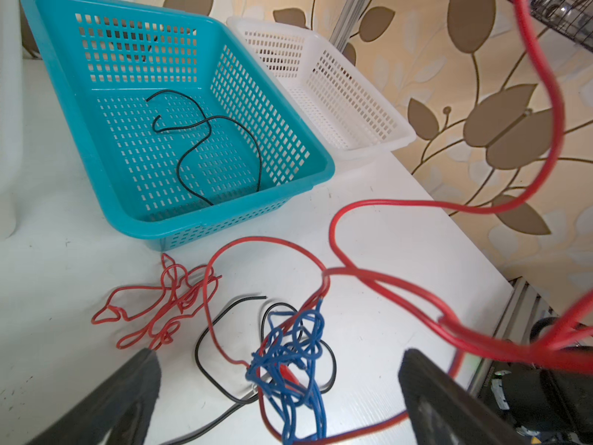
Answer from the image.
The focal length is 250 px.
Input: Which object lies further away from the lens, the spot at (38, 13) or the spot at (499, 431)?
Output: The spot at (38, 13).
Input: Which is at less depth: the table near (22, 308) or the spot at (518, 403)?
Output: The table near (22, 308).
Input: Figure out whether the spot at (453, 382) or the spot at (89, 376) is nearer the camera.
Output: The spot at (453, 382).
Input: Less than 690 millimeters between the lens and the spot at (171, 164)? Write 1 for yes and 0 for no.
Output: 1
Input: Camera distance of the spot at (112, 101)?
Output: 363 millimeters.
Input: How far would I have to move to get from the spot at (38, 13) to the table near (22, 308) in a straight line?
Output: 290 millimeters.
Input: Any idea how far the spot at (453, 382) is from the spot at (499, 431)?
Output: 16 millimeters.
